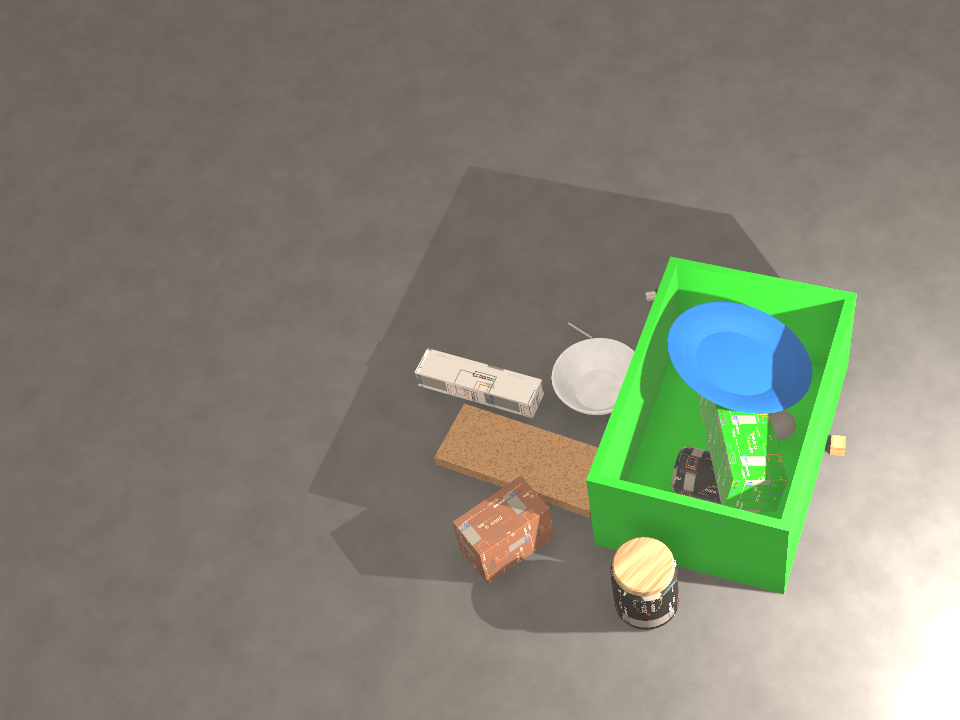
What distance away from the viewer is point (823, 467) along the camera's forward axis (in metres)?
2.016

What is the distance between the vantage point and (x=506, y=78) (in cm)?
255.0

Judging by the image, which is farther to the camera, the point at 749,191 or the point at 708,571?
the point at 749,191

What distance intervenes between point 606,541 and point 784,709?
1.053 feet

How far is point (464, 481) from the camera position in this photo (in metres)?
2.079

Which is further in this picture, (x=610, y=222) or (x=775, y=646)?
(x=610, y=222)

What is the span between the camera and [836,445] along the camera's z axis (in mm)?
2010

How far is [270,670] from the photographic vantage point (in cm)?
194.7

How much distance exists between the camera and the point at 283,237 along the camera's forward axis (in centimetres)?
240.0

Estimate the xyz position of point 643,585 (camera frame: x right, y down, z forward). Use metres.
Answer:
(0.205, 0.282, 1.828)

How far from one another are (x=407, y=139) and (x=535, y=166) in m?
0.236

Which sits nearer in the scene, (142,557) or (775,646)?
(775,646)

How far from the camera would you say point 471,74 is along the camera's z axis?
256.7cm

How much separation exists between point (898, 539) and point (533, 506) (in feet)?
1.595

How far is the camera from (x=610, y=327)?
2.204 meters

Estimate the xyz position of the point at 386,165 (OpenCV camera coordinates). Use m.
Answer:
(-0.158, -0.328, 2.465)

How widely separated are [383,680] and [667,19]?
130.5 cm
